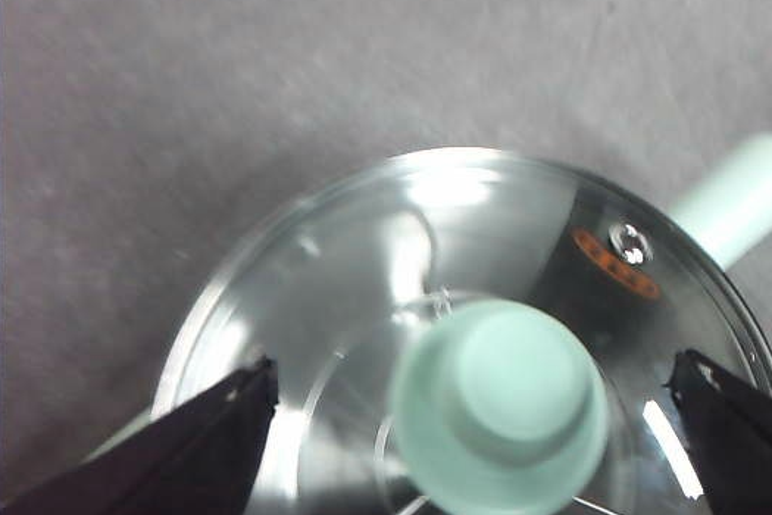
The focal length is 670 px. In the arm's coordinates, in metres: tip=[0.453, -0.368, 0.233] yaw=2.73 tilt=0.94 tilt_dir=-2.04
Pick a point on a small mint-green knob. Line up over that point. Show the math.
Small mint-green knob: at (497, 396)
Spot straight below the gripper: (479, 389)
Offset right in the image: about 0.003 m
Offset up in the image: about -0.002 m
Image right, in the arm's axes = (cos(yaw), sin(yaw)) = (cos(2.73), sin(2.73)) = (-0.916, 0.400)
Image up, in the arm's axes = (-sin(yaw), cos(yaw)) = (-0.400, -0.916)
Move = offset right * image right + offset up * image up = 0.003 * (-0.916, 0.400) + (-0.002) * (-0.400, -0.916) = (-0.002, 0.003) m
Target = tip + move = (0.453, -0.368) + (-0.002, 0.003) = (0.451, -0.365) m
Distance to move = sqrt((-0.002)^2 + 0.003^2) = 0.004 m
Already lined up (within 0.02 m)? 0.004 < 0.02, so yes
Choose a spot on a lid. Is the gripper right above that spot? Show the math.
Lid: at (337, 286)
Spot straight below the gripper: (479, 389)
Offset right in the image: about -0.038 m
Offset up in the image: about 0.047 m
Image right, in the arm's axes = (cos(yaw), sin(yaw)) = (cos(2.73), sin(2.73)) = (-0.916, 0.400)
Image up, in the arm's axes = (-sin(yaw), cos(yaw)) = (-0.400, -0.916)
Move = offset right * image right + offset up * image up = -0.038 * (-0.916, 0.400) + 0.047 * (-0.400, -0.916) = (0.016, -0.058) m
Target = tip + move = (0.453, -0.368) + (0.016, -0.058) = (0.469, -0.426) m
Distance to move = sqrt(0.016^2 + (-0.058)^2) = 0.060 m
Lined up (within 0.02 m)? 0.060 >= 0.02, so no
